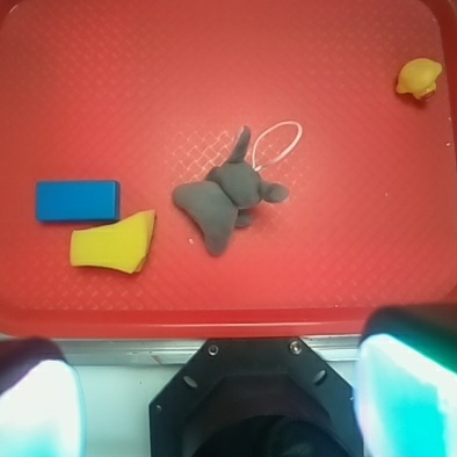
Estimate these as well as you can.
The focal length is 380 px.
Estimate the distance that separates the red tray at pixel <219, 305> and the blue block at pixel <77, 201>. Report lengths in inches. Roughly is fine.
5 in

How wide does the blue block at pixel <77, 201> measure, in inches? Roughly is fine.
1 in

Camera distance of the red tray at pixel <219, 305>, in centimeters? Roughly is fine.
28 cm

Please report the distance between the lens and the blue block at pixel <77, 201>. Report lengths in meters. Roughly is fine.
0.28 m

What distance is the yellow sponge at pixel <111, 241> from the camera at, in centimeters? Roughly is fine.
26 cm

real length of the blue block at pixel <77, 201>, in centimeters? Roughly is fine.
6 cm

